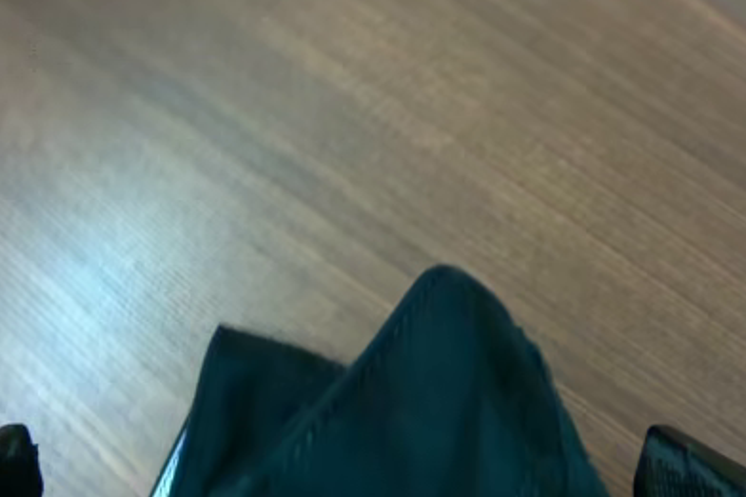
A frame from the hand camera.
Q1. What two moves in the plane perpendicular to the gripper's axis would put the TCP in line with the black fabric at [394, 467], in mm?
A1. Move the gripper 18mm right and 85mm down.

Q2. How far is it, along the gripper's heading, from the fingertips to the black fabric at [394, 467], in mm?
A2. Estimated 79mm.

